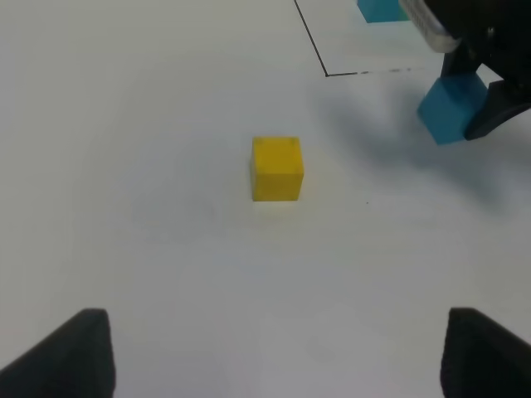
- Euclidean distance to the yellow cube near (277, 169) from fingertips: 29.3 centimeters
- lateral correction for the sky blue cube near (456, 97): right
